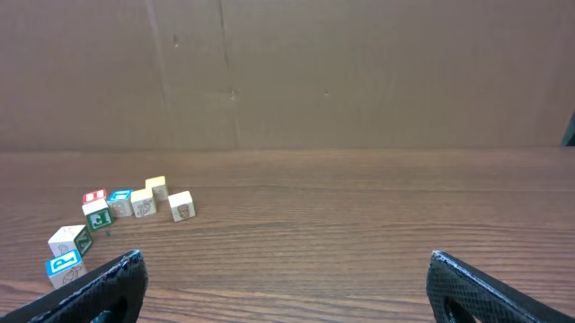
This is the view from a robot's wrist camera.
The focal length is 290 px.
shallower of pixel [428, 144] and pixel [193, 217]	pixel [193, 217]
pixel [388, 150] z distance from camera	0.60 metres
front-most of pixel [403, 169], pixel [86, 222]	pixel [86, 222]
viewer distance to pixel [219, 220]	0.42 metres
